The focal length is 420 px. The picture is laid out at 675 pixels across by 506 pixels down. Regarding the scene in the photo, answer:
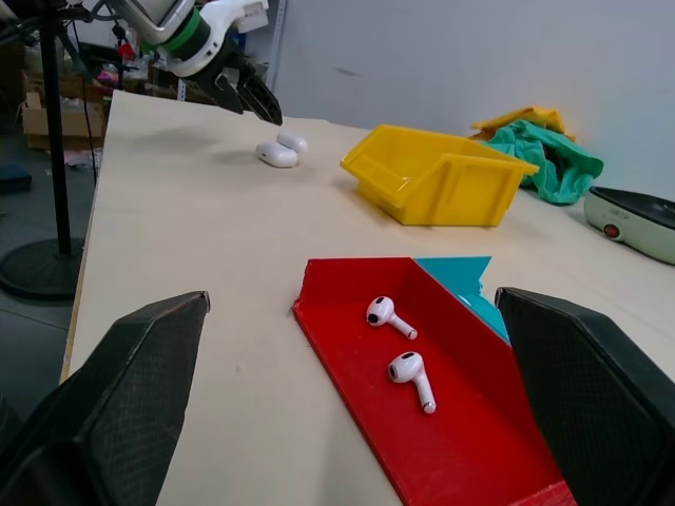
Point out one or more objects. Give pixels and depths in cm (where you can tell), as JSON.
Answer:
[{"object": "earbuds", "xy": [381, 311], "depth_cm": 25.2}, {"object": "black stand pole", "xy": [58, 159]}]

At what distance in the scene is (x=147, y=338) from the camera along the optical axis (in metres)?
0.070

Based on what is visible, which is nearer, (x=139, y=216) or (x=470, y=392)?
(x=470, y=392)

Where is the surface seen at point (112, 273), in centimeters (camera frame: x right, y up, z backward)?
(-13.5, -1.4, -25.1)

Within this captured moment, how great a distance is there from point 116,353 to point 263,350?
16.0 centimetres

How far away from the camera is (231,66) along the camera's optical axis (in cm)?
46.8

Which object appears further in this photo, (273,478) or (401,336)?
(401,336)

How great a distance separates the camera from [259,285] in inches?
10.84

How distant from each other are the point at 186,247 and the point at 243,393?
143 millimetres

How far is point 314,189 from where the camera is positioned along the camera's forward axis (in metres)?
0.481

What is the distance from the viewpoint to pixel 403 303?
0.928 feet

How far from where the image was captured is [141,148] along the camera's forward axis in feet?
1.510

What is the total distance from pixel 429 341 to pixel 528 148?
61.7 centimetres

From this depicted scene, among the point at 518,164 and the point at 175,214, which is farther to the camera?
the point at 518,164

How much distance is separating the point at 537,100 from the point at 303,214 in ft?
2.602

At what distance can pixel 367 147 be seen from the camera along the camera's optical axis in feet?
1.616

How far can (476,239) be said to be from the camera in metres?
0.454

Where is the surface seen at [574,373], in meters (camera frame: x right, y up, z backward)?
(0.041, -0.021, -0.072)
